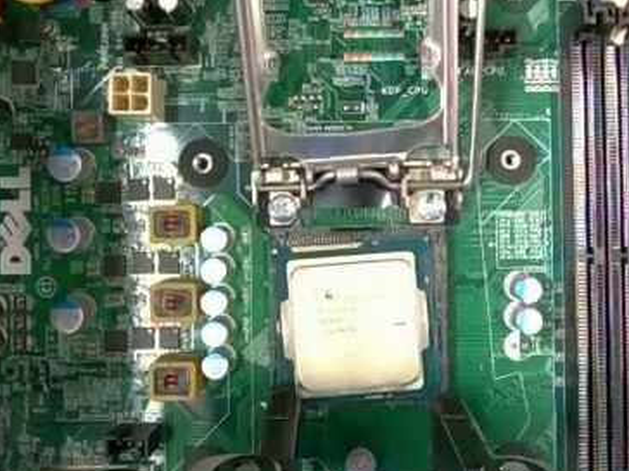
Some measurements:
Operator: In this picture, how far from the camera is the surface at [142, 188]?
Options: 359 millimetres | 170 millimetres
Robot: 170 millimetres
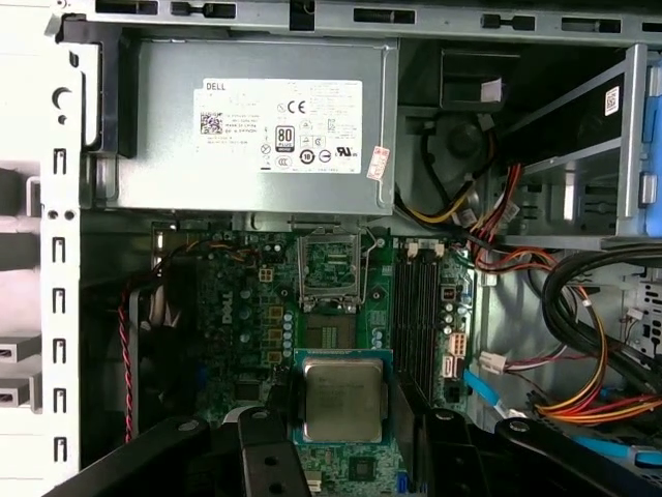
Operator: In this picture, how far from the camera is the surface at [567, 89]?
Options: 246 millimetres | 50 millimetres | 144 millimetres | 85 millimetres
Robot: 246 millimetres
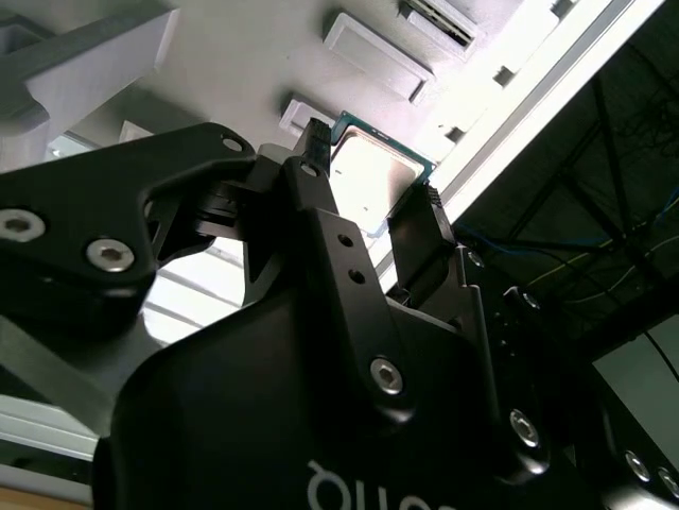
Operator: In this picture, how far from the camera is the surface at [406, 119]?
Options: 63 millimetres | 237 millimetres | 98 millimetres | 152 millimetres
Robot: 237 millimetres
